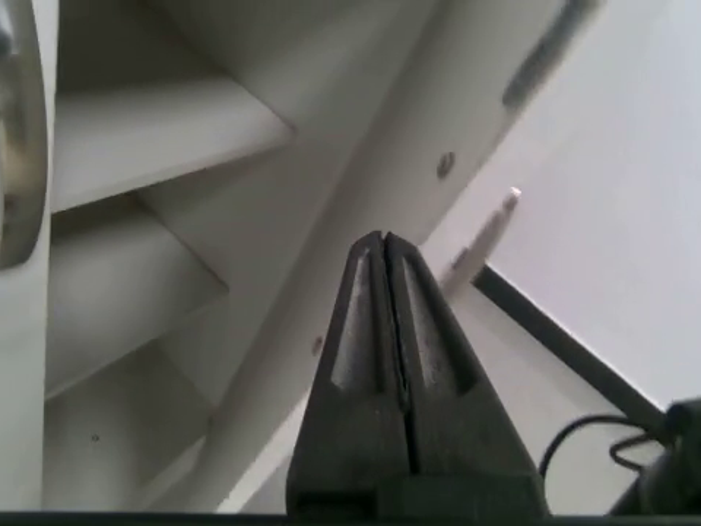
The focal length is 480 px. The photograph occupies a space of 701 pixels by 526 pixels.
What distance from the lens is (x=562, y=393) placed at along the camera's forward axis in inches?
41.24

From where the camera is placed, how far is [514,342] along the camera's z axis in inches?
43.58

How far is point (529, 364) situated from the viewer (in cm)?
107.8

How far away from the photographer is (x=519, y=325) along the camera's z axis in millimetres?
1119

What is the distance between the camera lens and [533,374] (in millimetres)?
1068
